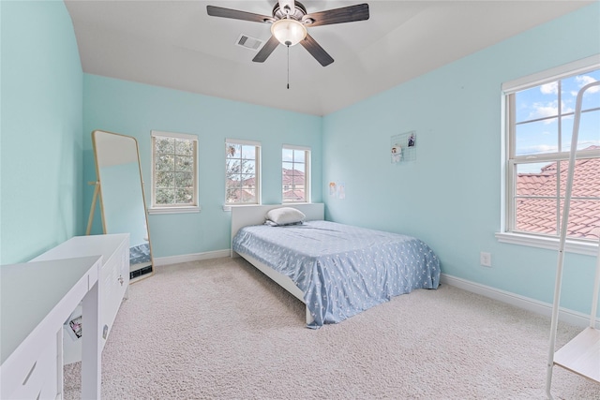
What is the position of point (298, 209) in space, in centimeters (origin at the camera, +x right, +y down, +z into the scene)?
(-2, 16, 420)

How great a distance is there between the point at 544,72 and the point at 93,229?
15.6ft

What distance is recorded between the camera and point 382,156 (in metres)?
3.39

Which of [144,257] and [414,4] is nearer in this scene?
[414,4]

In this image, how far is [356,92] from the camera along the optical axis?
362 centimetres

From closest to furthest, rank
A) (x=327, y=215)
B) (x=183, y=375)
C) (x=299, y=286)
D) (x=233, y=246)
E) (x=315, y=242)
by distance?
(x=183, y=375) → (x=299, y=286) → (x=315, y=242) → (x=233, y=246) → (x=327, y=215)

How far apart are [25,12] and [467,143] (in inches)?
138

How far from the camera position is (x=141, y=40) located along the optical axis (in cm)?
269

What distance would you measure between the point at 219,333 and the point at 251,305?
442 millimetres

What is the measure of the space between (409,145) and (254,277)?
2.48 metres

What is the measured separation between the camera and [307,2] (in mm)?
2199

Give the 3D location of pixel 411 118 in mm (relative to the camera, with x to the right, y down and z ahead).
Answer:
(1372, -1007, 3004)

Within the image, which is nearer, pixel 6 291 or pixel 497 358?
pixel 6 291

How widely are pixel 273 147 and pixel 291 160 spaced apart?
0.43m

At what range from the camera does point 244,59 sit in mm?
3117

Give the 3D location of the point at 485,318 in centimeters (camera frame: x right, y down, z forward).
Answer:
(151, 96, 198)

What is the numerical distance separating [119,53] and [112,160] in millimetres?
1220

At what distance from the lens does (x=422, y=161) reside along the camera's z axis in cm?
289

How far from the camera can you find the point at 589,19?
5.84 ft

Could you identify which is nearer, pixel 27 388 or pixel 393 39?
pixel 27 388

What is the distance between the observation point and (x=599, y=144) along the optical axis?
1.83 m

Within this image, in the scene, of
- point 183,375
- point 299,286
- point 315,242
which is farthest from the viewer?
point 315,242

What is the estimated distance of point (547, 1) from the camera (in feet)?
6.12
